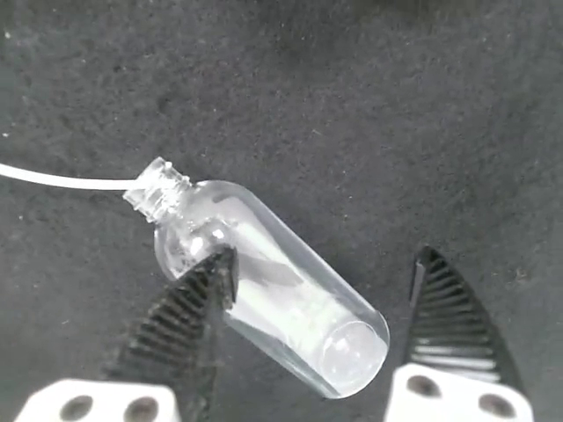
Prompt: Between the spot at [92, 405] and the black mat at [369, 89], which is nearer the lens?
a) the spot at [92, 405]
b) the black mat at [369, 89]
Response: a

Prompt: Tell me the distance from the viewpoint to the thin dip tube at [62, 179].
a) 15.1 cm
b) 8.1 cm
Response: a

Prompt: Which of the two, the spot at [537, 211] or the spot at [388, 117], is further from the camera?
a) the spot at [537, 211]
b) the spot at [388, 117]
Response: a

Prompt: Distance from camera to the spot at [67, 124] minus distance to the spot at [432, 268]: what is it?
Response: 3.1 cm

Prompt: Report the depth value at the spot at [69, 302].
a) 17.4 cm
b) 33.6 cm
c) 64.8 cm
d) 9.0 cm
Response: a

